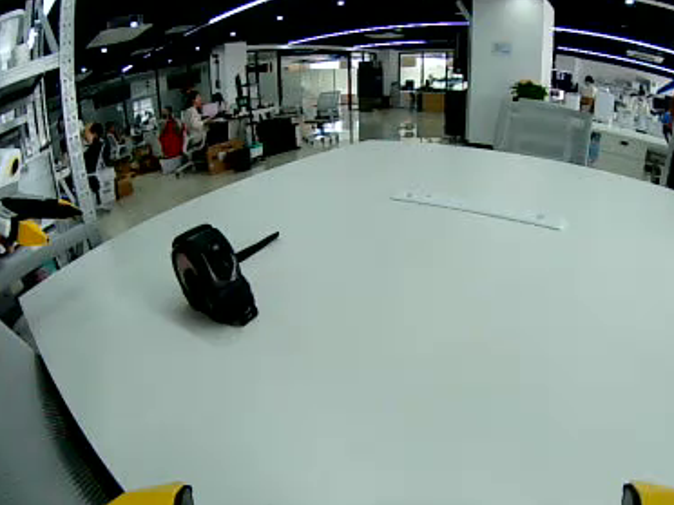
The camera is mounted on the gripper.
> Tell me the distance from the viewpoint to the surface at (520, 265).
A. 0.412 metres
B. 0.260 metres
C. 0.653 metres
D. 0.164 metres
A.
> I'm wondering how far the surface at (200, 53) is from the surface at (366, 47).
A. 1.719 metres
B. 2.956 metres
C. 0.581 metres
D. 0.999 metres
B.
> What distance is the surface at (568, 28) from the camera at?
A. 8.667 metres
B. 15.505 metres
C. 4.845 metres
C.
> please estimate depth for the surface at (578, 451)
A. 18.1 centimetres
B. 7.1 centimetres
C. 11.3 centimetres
A.
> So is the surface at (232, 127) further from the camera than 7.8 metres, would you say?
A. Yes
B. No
B.
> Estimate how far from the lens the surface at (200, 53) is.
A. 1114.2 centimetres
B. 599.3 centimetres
B.
